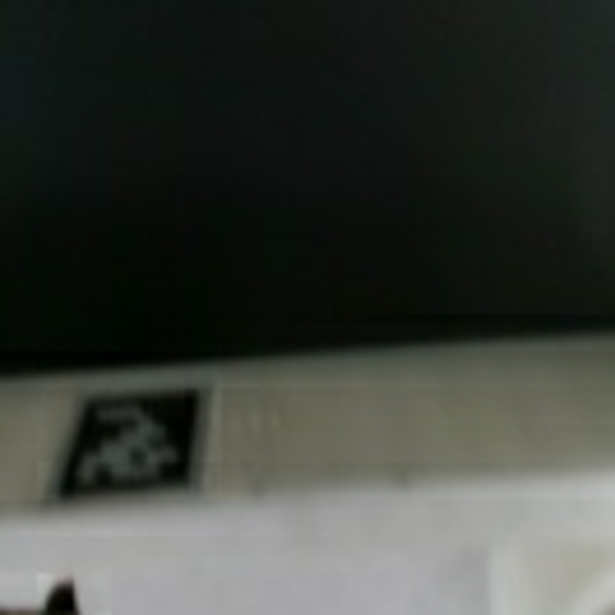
<question>how far away is the spot at pixel <344, 104> from the camera in this shot
(in inches)</question>
<answer>5.2 inches</answer>
<question>Estimate the real-world distance between the spot at pixel <575, 612> and the spot at pixel <552, 376>. (in inches)</question>
<answer>1.0 inches</answer>
<question>Does the gap between the lens and the spot at pixel <219, 131> exceed 4 inches?</question>
<answer>yes</answer>
<question>Looking at this photo, what's the depth of the spot at pixel <372, 279>, in inches?</question>
<answer>5.5 inches</answer>
<question>How far is it from the spot at pixel <464, 108> over to the spot at pixel <219, 131>, in inches?</question>
<answer>1.8 inches</answer>
<question>Measure the straight-line distance from the spot at pixel <43, 289> to the spot at pixel <344, 104>. (in inches)</question>
<answer>2.3 inches</answer>
